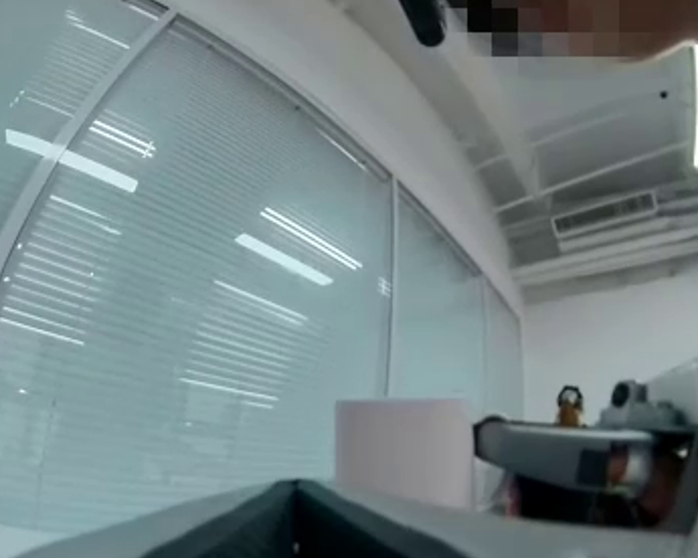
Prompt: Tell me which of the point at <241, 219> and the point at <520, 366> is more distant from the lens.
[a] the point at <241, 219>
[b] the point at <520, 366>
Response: [b] the point at <520, 366>

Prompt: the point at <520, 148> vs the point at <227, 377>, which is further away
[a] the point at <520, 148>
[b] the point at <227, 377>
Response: [a] the point at <520, 148>

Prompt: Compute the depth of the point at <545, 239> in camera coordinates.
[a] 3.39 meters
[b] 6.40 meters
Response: [a] 3.39 meters

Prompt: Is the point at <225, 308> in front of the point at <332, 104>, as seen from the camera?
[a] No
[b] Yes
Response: [b] Yes

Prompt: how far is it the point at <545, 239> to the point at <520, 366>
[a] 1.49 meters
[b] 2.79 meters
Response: [a] 1.49 meters

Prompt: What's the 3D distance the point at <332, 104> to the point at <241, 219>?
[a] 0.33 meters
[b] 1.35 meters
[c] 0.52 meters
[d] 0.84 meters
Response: [d] 0.84 meters

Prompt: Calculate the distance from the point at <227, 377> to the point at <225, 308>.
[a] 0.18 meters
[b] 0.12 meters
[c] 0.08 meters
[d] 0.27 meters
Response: [a] 0.18 meters

